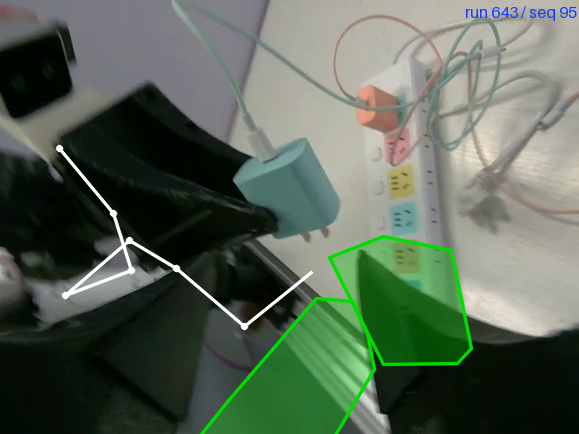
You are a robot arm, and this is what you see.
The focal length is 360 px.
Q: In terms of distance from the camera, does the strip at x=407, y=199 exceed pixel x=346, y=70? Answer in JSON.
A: {"estimate": false}
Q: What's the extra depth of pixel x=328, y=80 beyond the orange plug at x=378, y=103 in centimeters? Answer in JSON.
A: {"estimate_cm": 18.1}
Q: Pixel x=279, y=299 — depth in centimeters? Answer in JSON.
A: {"estimate_cm": 58.5}
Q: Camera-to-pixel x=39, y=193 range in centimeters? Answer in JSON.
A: {"estimate_cm": 24.0}
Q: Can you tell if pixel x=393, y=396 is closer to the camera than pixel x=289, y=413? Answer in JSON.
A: {"estimate": true}
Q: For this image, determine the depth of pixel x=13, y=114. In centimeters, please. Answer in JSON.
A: {"estimate_cm": 19.0}
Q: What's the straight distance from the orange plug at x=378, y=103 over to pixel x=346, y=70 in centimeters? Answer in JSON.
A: {"estimate_cm": 18.1}
